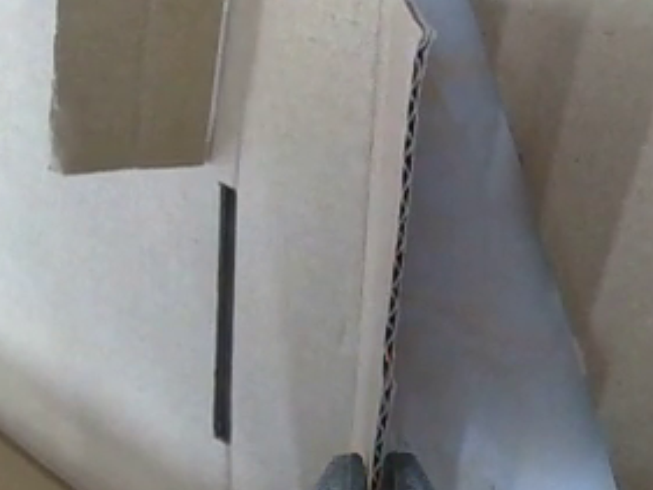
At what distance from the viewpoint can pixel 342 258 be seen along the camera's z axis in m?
0.156

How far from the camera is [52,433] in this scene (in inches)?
9.16

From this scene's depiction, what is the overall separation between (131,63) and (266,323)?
1.85 inches

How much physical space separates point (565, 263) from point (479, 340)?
0.067 ft

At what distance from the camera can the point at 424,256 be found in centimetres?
15.0

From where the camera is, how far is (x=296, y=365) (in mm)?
168

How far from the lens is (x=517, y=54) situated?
5.15 inches

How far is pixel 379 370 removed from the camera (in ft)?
0.501

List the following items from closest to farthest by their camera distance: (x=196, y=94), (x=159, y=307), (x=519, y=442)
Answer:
(x=519, y=442) → (x=196, y=94) → (x=159, y=307)

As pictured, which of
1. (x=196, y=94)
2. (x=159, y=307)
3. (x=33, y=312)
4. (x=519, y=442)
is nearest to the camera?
(x=519, y=442)

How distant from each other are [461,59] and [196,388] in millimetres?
84

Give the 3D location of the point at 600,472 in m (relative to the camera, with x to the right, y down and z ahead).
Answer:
(0.038, 0.031, 0.134)

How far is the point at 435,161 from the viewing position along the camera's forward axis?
14.5 cm

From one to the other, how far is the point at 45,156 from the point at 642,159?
129mm

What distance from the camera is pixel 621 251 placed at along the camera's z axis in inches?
4.92

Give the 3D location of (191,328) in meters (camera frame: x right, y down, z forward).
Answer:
(-0.024, 0.016, 0.186)

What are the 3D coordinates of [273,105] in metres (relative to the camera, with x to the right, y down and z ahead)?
(-0.008, -0.021, 0.160)

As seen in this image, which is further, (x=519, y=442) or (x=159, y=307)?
(x=159, y=307)

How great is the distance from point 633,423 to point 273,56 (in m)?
0.077

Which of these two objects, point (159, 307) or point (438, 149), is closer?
point (438, 149)

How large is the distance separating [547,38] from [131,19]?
0.062 meters

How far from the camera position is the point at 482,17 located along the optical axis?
13.4 centimetres
